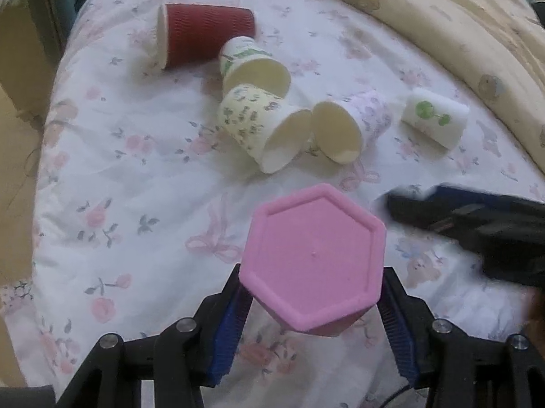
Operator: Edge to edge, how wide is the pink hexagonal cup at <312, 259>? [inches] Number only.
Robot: 1.8
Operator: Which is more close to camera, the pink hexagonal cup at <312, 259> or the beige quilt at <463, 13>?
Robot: pink hexagonal cup
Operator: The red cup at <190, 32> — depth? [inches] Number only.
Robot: 9.7
